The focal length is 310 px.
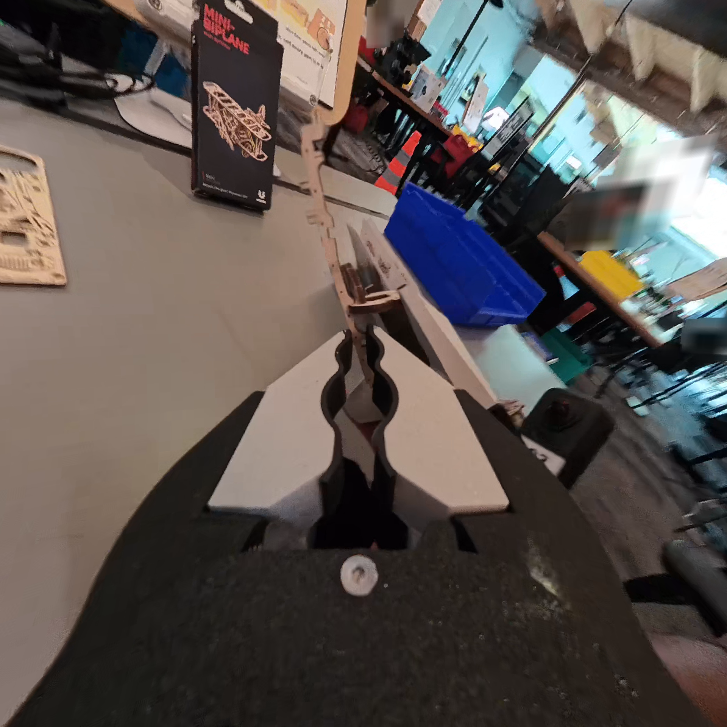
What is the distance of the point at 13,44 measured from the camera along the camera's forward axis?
32.9 cm

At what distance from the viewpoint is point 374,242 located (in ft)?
1.295

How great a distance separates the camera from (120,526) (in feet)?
0.525

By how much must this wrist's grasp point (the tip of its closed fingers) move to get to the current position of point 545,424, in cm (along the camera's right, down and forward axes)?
(12.7, 5.7, 6.0)

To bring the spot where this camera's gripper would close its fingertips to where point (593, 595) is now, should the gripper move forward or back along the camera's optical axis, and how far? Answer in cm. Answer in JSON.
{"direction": "back", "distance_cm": 10.2}

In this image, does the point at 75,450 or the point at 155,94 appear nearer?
the point at 75,450

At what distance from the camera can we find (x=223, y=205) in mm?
392

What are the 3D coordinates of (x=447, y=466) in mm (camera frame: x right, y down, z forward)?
(20, 24, 72)

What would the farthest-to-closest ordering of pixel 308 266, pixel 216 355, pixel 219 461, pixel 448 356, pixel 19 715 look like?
pixel 308 266 → pixel 216 355 → pixel 448 356 → pixel 219 461 → pixel 19 715

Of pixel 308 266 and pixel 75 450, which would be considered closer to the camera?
pixel 75 450

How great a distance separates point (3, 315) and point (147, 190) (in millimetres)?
215

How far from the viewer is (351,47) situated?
458 millimetres

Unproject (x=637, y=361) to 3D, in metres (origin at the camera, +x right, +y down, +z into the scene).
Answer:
(3.239, -0.029, 3.601)

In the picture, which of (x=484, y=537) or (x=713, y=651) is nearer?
(x=484, y=537)

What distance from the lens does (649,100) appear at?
4970 millimetres

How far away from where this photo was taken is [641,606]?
124.6cm

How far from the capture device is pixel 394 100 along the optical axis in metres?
2.462

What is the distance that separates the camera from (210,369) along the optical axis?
0.243 m

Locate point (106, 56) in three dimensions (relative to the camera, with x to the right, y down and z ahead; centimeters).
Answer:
(-111.9, -133.5, 132.8)

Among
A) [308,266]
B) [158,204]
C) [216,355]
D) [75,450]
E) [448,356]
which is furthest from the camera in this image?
[308,266]

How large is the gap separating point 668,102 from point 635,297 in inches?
222.03

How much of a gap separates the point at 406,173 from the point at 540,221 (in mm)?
1774

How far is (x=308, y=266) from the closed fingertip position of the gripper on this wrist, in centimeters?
29.2

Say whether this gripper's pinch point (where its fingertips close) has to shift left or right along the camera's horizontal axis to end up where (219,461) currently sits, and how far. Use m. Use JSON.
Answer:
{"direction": "left", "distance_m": 0.035}

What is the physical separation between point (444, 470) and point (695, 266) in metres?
6.007

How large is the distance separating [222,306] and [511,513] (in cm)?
29.1

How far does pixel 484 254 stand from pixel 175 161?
585 mm
